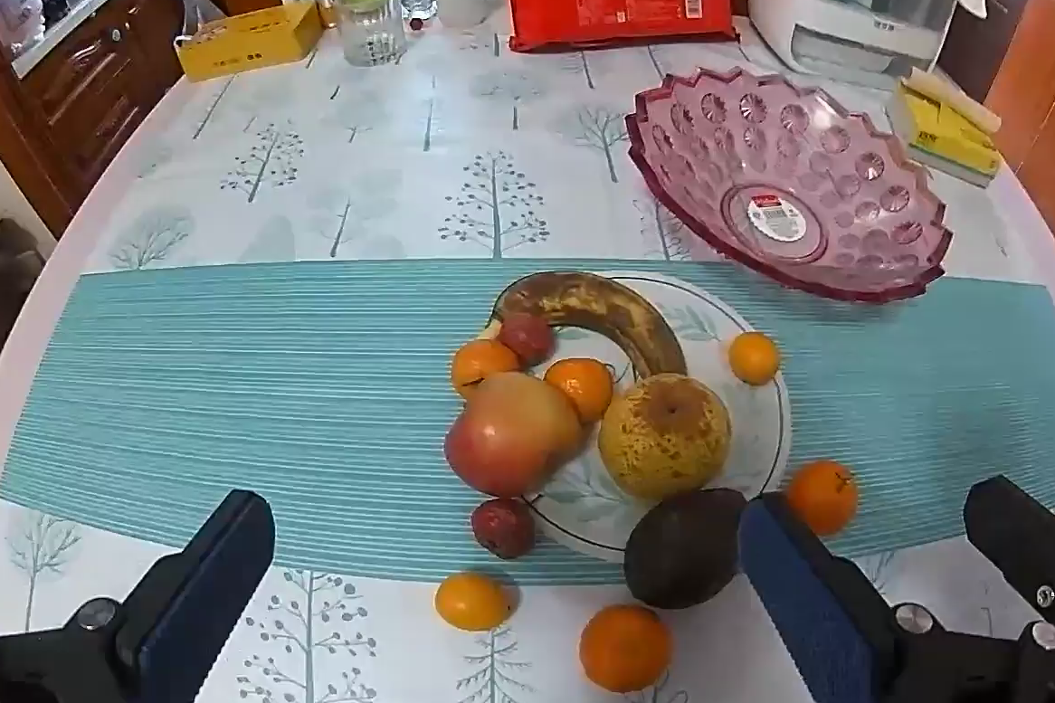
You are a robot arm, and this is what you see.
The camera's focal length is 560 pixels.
Prompt: Does a 0.079 m opening suffice to grasp the red apple at pixel [515, 430] across its width? Reply YES or NO.
Response: YES

Prompt: Looking at this photo, what's the depth of the white plate? Reply in plain English.
Response: Estimated at 0.31 m.

Prompt: Does the yellow box at pixel [243, 42] or the red apple at pixel [515, 430] sit farther from the camera? Reply in plain English.
Response: That would be the yellow box.

